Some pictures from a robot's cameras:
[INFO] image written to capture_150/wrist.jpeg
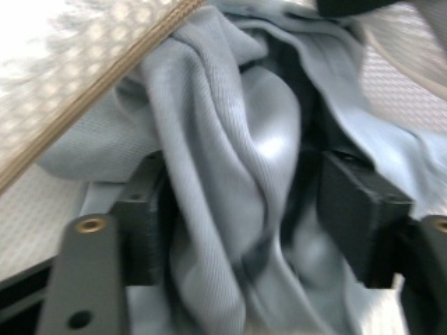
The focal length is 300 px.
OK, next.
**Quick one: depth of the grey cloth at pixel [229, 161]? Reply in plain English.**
0.086 m.

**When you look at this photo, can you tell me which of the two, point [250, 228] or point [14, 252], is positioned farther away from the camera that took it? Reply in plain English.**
Point [14, 252] is further.

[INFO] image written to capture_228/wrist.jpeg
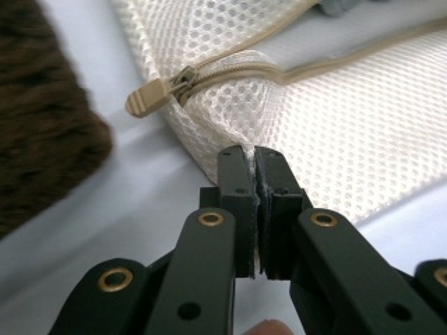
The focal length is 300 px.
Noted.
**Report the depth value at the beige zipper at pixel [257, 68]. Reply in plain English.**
Depth: 0.106 m.

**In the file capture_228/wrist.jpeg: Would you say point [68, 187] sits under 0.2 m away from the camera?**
Yes.

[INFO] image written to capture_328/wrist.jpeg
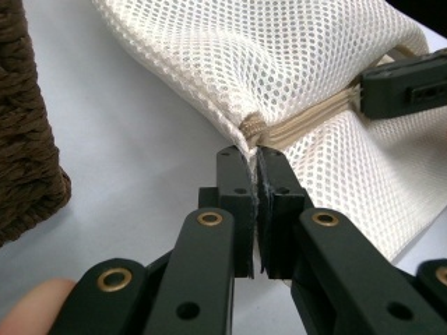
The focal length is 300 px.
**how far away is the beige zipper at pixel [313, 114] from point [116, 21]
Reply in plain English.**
Estimated: 0.103 m.

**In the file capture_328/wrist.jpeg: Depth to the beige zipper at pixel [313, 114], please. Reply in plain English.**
Its depth is about 0.155 m.

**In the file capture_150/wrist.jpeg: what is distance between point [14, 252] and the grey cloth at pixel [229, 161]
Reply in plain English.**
Somewhere around 0.102 m.

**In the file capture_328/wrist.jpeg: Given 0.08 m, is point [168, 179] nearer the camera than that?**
No.

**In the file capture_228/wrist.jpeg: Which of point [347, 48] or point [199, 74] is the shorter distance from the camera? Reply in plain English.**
It looks like point [199, 74] is nearer.

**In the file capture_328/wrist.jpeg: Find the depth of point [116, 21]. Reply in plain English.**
The camera is 0.133 m from point [116, 21].

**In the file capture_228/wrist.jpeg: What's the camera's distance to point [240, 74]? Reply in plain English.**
It's about 0.103 m away.

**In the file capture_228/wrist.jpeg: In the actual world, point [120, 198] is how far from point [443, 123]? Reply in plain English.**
It's about 0.144 m.

